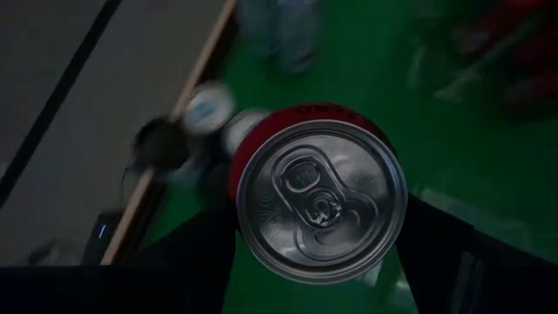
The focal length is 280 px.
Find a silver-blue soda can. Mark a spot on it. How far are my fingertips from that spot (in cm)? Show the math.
Where the fingertips would meet: pixel (307, 208), depth ~ 11.0 cm
Silver-blue soda can: pixel (293, 51), depth ~ 37.5 cm
Ahead = object depth - fingertip depth = 37.5 - 11.0 = 26.5 cm
Right of the fingertips ~ 0.6 cm
Down from the fingertips ~ -16.3 cm
Distance = sqrt(ahead**2 + right**2 + down**2) = sqrt(26.5**2 + 0.6**2 + (-16.3)**2) = 31.1 cm
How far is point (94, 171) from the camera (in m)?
1.285
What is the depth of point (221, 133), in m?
0.286
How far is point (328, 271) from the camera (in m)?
0.090
